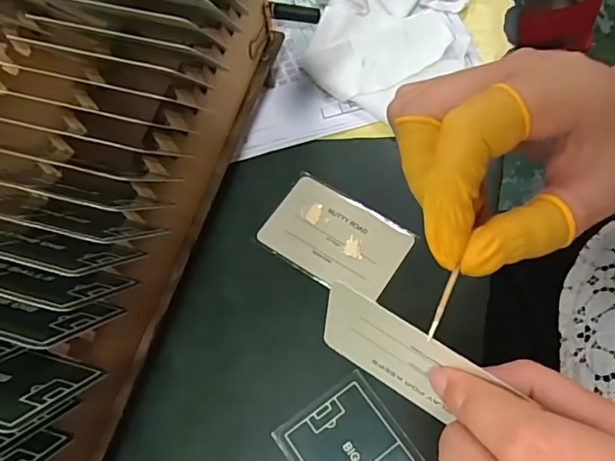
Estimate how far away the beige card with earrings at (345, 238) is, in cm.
30.3
